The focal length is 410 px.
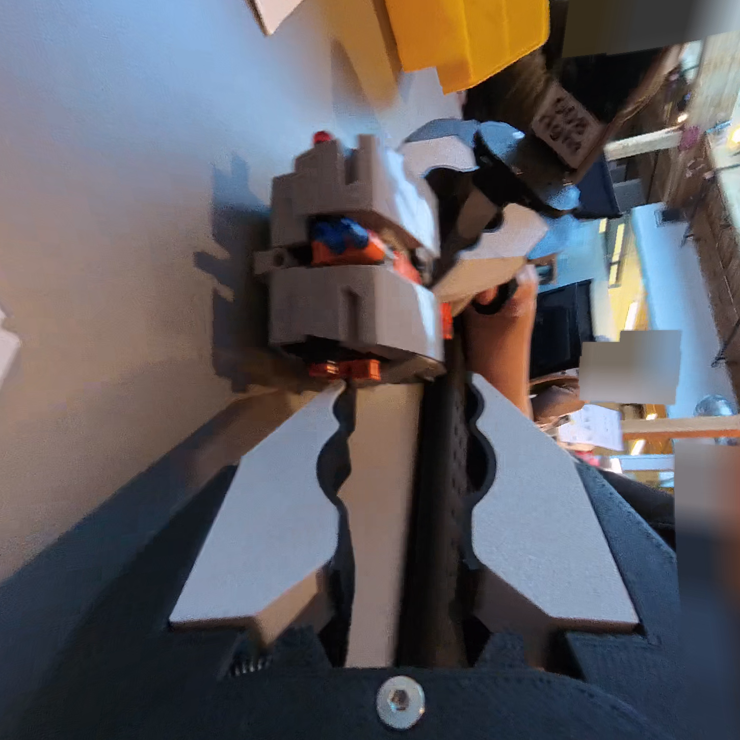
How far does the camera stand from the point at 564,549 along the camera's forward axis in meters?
0.067

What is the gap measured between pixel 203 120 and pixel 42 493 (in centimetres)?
11.3

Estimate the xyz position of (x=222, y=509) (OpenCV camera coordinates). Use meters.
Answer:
(-0.029, 0.029, 0.083)

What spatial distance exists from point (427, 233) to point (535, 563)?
0.124 m

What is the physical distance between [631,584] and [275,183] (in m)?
0.143

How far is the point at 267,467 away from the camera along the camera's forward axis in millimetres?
94

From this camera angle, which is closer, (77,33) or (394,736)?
(394,736)

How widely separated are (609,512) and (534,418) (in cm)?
198.0

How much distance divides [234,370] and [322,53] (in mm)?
169

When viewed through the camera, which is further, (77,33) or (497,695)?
(77,33)

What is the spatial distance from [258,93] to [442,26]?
0.213 m

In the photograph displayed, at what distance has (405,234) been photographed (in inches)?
5.67

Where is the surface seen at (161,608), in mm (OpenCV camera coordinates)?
(-32, 38, 65)

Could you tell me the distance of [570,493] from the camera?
0.079 meters

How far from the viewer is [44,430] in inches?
3.46

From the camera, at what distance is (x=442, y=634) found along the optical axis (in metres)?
0.250

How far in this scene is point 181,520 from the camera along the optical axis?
0.268ft

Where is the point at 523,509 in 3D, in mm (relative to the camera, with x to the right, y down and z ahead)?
(31, 28, 76)

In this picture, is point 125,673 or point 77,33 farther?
point 77,33

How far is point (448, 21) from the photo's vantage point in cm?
30.2

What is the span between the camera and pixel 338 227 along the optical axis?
0.128 metres
